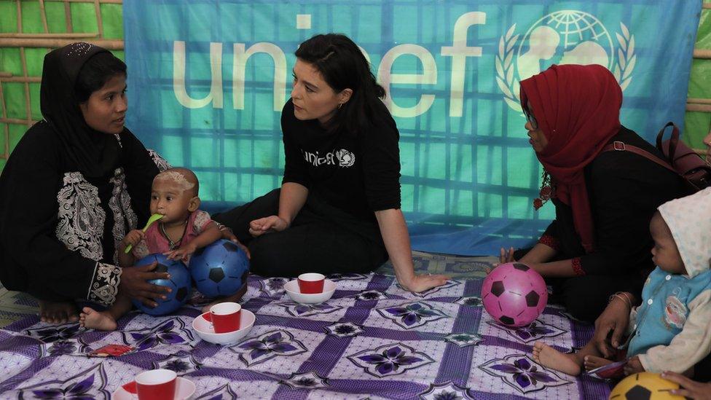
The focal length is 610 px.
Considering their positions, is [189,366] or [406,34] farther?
[406,34]

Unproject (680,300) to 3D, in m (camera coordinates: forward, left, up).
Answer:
(1.78, -0.95, -0.30)

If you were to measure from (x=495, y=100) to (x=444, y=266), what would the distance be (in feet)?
3.49

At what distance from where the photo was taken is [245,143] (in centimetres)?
407

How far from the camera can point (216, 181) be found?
4.16 meters

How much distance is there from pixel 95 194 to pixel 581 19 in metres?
2.76

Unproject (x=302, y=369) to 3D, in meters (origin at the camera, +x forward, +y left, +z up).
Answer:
(2.08, 0.18, -0.58)

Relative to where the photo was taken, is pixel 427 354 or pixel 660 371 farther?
pixel 427 354

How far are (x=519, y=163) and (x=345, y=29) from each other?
1362mm

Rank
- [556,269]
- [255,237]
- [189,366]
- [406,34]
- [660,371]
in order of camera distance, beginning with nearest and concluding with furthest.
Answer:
1. [660,371]
2. [189,366]
3. [556,269]
4. [255,237]
5. [406,34]

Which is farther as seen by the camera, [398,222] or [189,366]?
[398,222]

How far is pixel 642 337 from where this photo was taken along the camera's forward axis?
1.87m

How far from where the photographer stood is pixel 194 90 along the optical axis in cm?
405

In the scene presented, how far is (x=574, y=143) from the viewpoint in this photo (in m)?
2.37

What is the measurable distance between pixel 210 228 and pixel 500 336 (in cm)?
128

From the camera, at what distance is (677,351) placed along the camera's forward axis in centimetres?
173

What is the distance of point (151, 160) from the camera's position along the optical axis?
2.89 metres

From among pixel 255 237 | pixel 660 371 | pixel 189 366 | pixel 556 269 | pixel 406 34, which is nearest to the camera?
pixel 660 371

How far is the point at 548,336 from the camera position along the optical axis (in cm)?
237

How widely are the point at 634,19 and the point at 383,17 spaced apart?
1.44 metres

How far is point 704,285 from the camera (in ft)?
5.71

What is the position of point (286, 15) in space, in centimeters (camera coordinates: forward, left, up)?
(386, 44, 117)

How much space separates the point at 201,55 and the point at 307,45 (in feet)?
5.19
